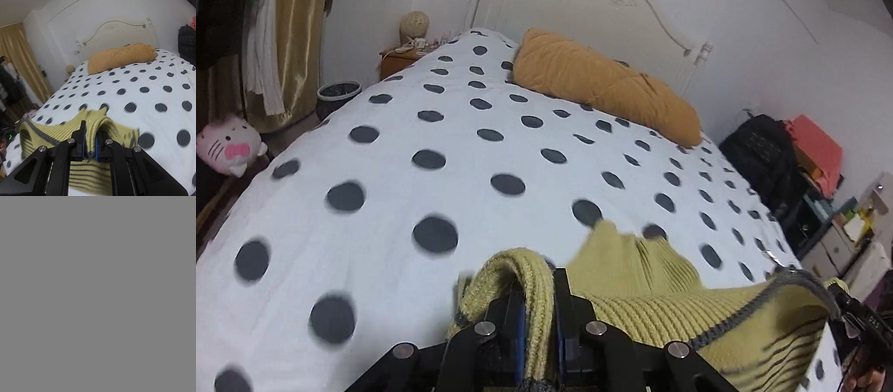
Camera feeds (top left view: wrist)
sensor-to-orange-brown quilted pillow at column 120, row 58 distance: 88.1 centimetres
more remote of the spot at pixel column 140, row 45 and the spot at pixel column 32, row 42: The spot at pixel column 32, row 42
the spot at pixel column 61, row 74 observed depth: 191.7 centimetres
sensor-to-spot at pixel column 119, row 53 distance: 90.2 centimetres
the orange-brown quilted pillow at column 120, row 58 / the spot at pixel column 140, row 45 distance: 27.8 centimetres
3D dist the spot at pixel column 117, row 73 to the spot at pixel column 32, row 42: 198.7 centimetres
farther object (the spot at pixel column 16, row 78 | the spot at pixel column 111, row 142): The spot at pixel column 16, row 78
